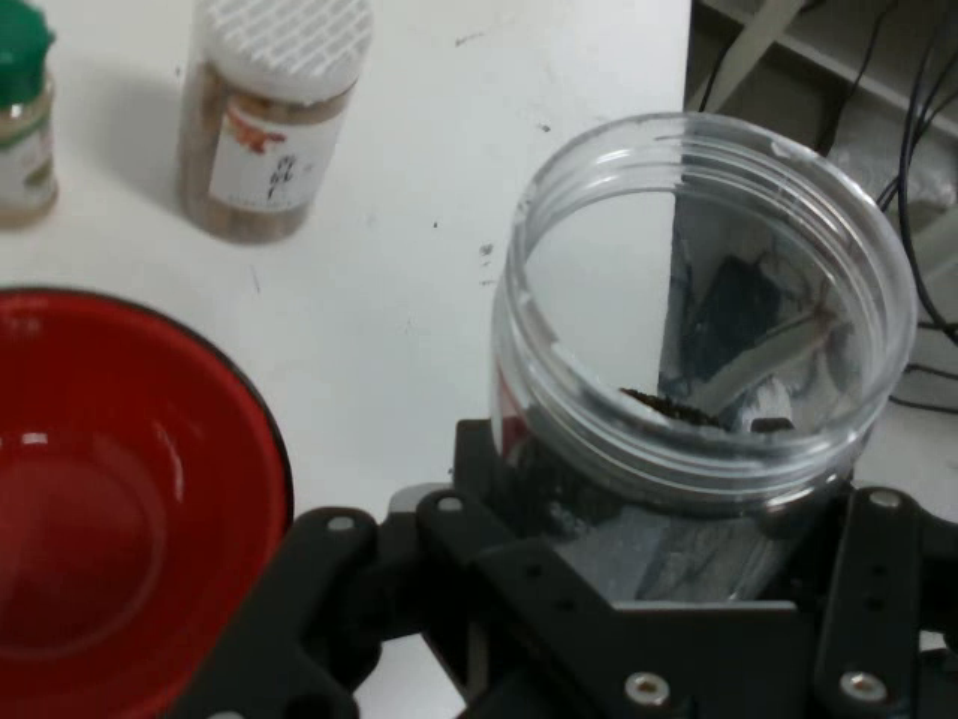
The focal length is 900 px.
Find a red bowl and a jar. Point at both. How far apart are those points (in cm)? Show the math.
Red bowl: at (147, 495), depth ≈ 34.5 cm
Jar: at (274, 66), depth ≈ 31.9 cm
Difference in the image plane ≈ 16.3 cm
Depth difference = 34.5 − 31.9 = 2.6 cm
Total distance = √(difference in the image plane² + depth difference²) = √(16.3² + 2.6²) = 16.5 cm
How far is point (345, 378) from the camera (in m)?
0.407
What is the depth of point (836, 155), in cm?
143.2
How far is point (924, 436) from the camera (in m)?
1.388
